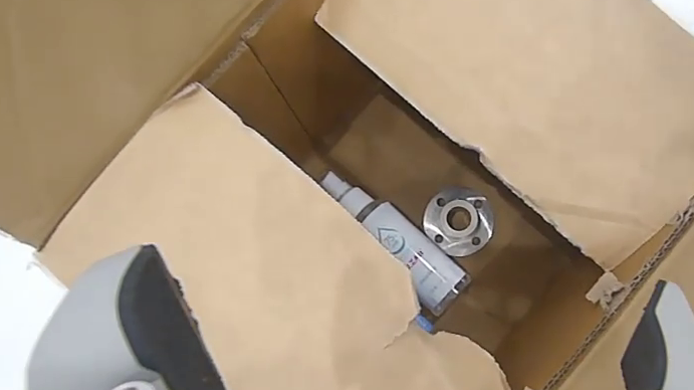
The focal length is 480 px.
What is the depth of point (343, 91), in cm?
36.1
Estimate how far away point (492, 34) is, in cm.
25.6
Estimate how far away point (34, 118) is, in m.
0.217
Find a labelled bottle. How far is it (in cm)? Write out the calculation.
Location: (437, 278)
Edge pixels: (325, 175), (455, 299)
Apparent size = sqrt((455 - 325)^2 + (299 - 175)^2) = 180 px
Actual size: about 13.2 cm
Distance from the camera = focal length * actual size / apparent size = 480 * 13.2 / 180 = 35.2 cm
